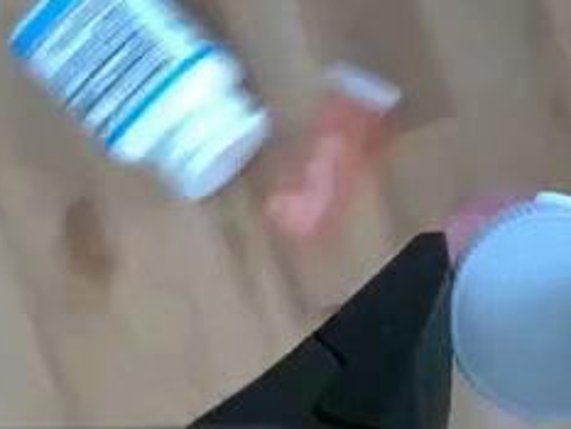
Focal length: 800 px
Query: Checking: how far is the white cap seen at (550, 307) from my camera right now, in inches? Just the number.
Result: 3.7
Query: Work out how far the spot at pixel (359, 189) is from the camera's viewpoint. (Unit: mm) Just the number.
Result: 303
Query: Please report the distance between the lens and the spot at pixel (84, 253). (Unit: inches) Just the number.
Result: 13.0
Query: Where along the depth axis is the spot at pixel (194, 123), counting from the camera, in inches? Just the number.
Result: 11.0
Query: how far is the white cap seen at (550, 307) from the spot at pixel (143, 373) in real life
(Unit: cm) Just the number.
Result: 25.1
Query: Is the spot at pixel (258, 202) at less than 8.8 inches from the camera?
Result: no
